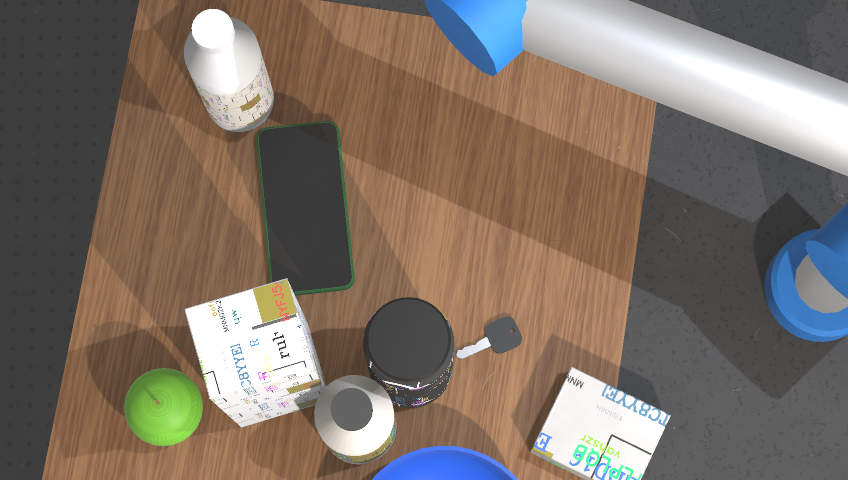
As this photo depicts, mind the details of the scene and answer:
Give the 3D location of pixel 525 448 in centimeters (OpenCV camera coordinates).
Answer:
(8.0, 16.5, 138.4)

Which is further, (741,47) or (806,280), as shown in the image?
(806,280)

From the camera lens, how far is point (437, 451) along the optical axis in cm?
134.8

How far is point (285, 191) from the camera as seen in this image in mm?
1419

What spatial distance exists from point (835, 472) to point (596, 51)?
0.504m

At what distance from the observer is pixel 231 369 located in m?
1.194

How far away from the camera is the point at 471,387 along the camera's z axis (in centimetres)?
139.4

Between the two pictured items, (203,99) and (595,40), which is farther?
(203,99)

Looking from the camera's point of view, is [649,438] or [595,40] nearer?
[595,40]

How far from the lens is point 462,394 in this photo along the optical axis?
1393 millimetres

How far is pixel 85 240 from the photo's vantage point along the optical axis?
2.154 m

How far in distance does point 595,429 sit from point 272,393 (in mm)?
264

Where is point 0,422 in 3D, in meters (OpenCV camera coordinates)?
(-0.511, 0.220, 2.109)

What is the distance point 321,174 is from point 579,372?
264mm

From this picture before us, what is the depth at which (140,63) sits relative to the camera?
145.1 cm

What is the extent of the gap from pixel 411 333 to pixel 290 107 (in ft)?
0.922

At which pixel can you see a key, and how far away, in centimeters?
[496, 338], 139.9 centimeters

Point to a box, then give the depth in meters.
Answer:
(256,353), 1.197 meters

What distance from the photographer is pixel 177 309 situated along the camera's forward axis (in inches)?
55.45
